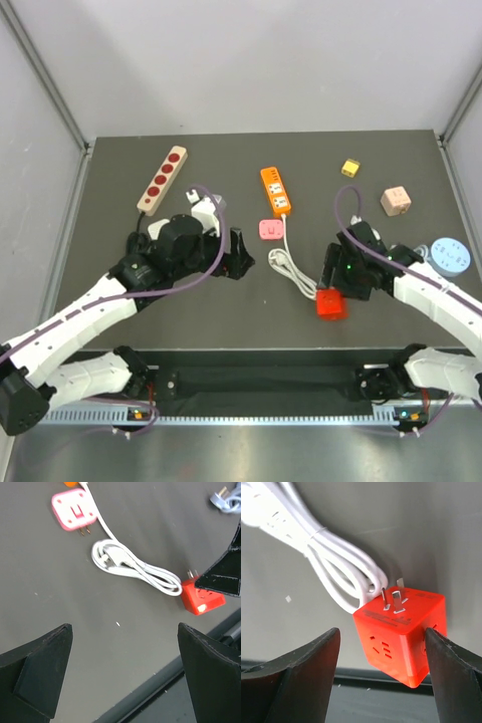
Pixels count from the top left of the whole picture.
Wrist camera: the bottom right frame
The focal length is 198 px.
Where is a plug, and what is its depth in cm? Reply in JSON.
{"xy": [399, 637], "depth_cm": 13.7}
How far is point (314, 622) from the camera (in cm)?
26.8
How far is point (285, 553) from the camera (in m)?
0.227
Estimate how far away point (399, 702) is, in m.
0.292
